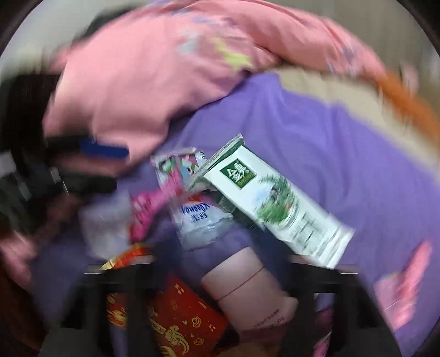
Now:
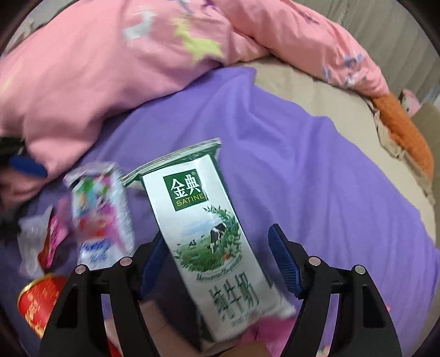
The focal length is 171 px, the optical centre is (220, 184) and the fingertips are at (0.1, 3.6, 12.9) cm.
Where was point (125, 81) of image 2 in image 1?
[189, 88]
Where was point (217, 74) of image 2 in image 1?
[251, 81]
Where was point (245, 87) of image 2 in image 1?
[277, 89]
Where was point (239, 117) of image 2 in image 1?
[281, 111]
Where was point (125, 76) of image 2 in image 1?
[188, 84]
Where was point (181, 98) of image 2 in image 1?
[230, 102]
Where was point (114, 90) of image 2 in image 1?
[183, 94]
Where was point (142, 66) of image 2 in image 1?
[197, 77]
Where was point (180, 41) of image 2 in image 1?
[222, 56]
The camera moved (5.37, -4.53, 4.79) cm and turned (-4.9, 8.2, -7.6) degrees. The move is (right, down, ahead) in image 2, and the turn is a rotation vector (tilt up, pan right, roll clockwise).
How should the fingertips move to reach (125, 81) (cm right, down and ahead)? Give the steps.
Match in image 1: (189, 88)
Lens distortion: too large to triangulate
Estimated depth ≈ 14.3 cm
Right of the camera ≈ -10.6 cm
Down from the camera ≈ -11.6 cm
From the fingertips = (right, down, depth) − fingertips = (-10.6, -11.6, 14.3) − (0.1, 3.6, 12.9) = (-10.7, -15.2, 1.4) cm
Would the fingertips close on that exact spot? no
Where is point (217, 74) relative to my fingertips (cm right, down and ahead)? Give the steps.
Match in image 1: (251, 81)
Lens distortion: too large to triangulate
Estimated depth ≈ 23.1 cm
Right of the camera ≈ -0.5 cm
Down from the camera ≈ -17.6 cm
From the fingertips = (right, down, depth) − fingertips = (-0.5, -17.6, 23.1) − (0.1, 3.6, 12.9) = (-0.6, -21.2, 10.2) cm
Would the fingertips close on that exact spot? no
